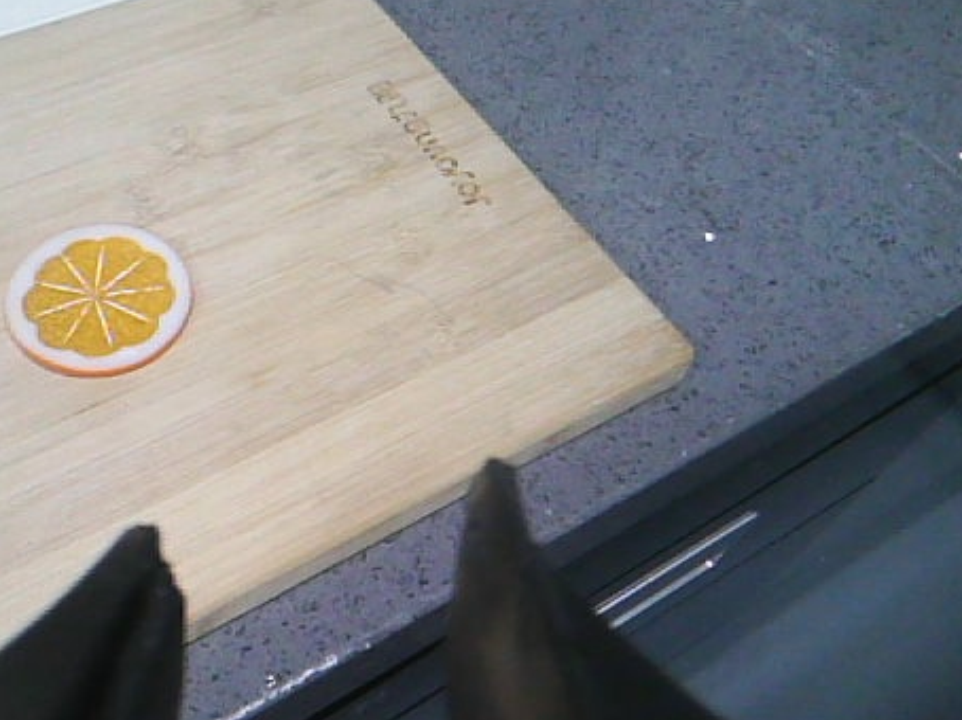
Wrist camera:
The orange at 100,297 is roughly 6 centimeters across.
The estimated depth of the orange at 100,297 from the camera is 33 centimeters.
